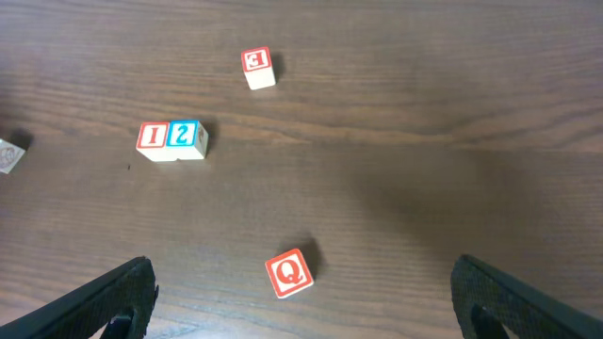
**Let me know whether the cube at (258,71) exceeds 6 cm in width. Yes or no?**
No

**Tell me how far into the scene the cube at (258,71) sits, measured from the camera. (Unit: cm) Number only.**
32.5

